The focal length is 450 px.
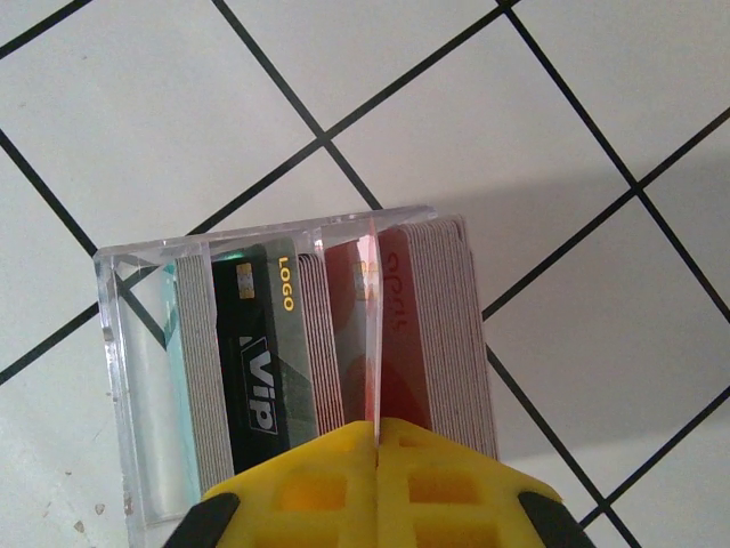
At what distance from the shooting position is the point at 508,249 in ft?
0.636

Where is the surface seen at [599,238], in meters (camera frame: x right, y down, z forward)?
(0.104, -0.018, 0.199)

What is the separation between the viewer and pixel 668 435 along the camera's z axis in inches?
7.89

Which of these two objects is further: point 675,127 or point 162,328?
point 675,127

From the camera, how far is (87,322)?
0.174m

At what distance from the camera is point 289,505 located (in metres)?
0.069

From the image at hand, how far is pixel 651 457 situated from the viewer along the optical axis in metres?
0.199

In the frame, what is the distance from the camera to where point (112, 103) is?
177mm

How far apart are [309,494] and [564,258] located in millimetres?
164

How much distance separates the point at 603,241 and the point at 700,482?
118 mm

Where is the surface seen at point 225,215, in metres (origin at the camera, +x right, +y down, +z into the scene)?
(-0.056, -0.026, 0.181)

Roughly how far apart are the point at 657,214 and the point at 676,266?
0.083ft

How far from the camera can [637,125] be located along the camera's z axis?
0.202 meters

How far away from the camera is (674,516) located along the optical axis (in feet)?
0.656

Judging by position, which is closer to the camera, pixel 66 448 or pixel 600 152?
pixel 66 448

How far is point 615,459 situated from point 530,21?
0.647ft

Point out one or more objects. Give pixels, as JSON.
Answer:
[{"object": "clear plastic card tray", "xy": [126, 343]}]
